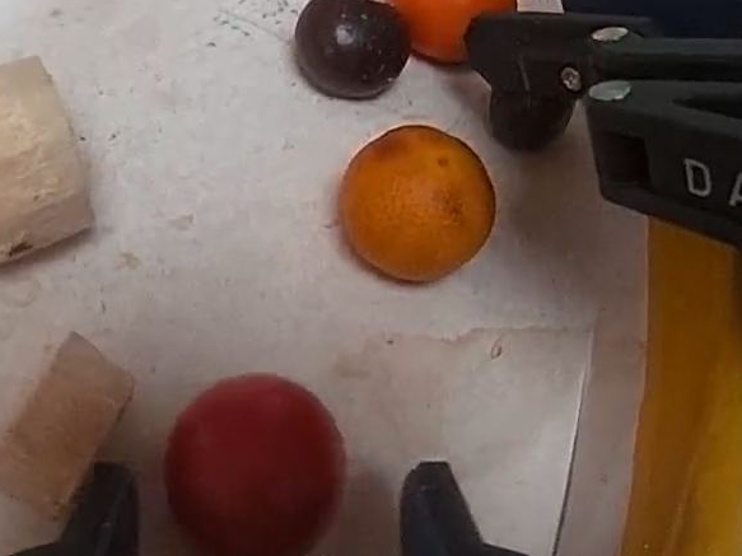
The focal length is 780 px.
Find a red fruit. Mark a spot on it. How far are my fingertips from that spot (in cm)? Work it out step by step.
Where the fingertips would meet: at (263, 485), depth ≈ 13.1 cm
Red fruit: at (256, 487), depth ≈ 11.3 cm
Forward = object depth − fingertip depth = 11.3 − 13.1 = -1.8 cm
Right of the fingertips ≈ -0.1 cm
Down from the fingertips ≈ -0.4 cm
Total distance = √(forward² + right² + down²) = √((-1.8)² + (-0.1)² + (-0.4)²) = 1.8 cm
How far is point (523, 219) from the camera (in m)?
0.181
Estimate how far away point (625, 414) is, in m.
0.140
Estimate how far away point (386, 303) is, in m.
0.163
